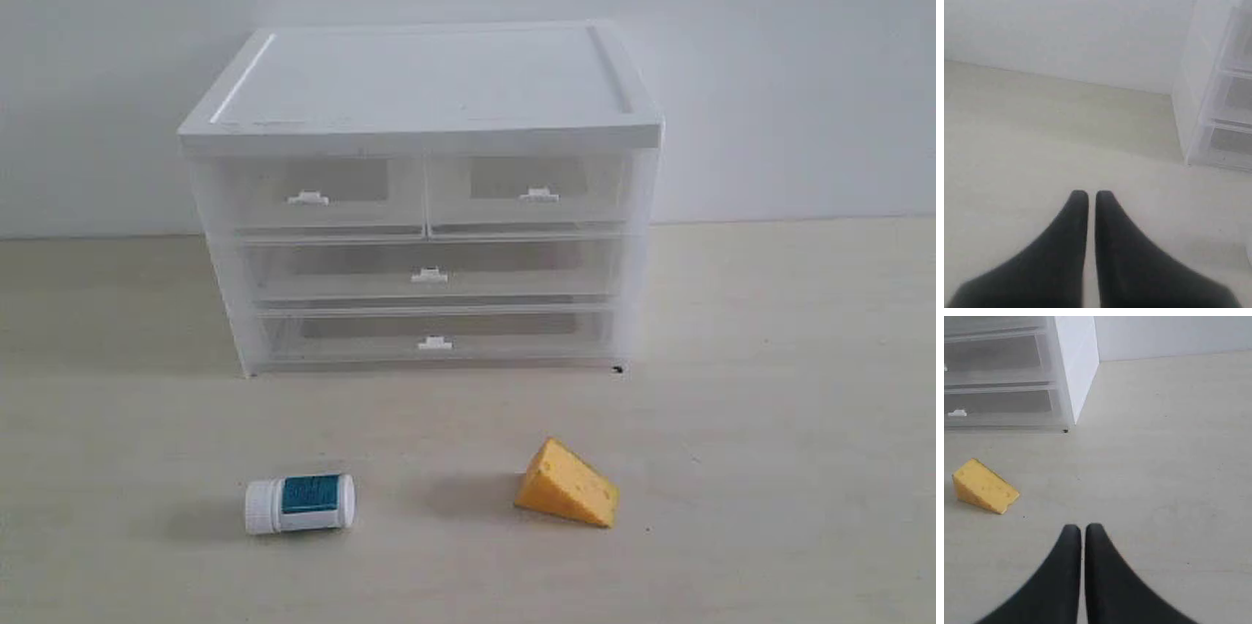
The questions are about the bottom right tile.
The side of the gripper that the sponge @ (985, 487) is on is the left.
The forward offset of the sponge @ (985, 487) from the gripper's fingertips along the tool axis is 23.0 centimeters.
